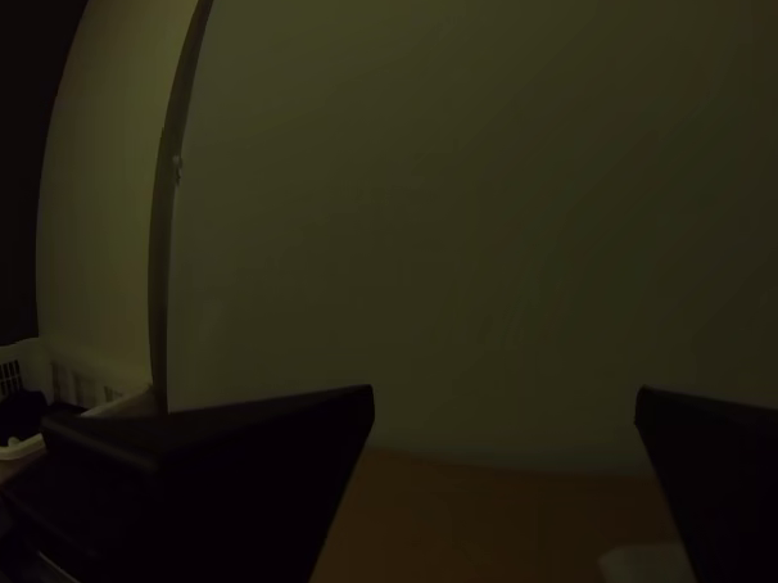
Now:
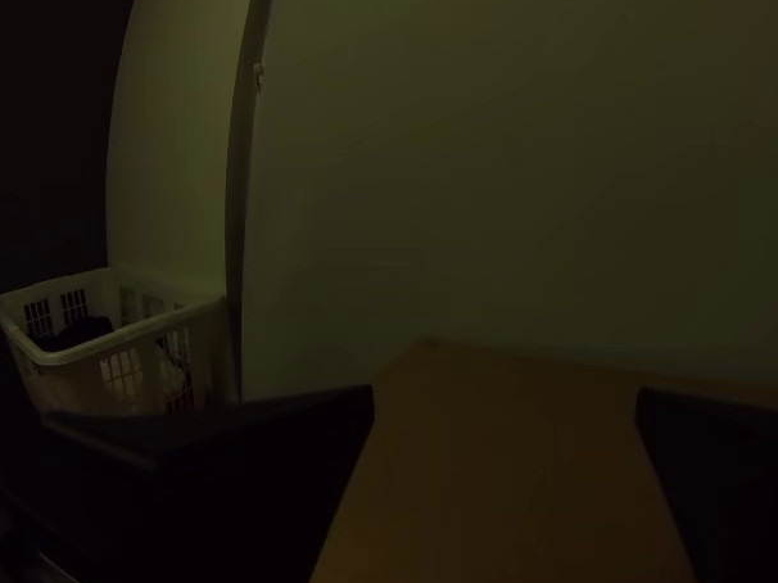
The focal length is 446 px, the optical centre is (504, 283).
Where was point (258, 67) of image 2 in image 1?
[177, 162]
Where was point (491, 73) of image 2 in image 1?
[391, 195]
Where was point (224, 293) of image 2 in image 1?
[150, 382]
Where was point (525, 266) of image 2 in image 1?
[423, 378]
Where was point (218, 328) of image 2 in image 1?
[147, 413]
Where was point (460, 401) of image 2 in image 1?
[368, 509]
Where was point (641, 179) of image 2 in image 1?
[529, 299]
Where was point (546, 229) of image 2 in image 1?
[441, 345]
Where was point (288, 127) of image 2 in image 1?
[204, 230]
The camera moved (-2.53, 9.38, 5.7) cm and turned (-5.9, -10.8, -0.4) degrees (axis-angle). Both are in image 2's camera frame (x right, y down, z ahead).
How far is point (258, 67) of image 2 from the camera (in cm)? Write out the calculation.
Match in image 1: (177, 162)
Lens distortion: too large to triangulate
Depth by eye ≈ 62.2 cm
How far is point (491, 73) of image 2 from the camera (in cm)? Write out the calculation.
Match in image 1: (391, 195)
Lens distortion: too large to triangulate
Depth by eye ≈ 54.7 cm
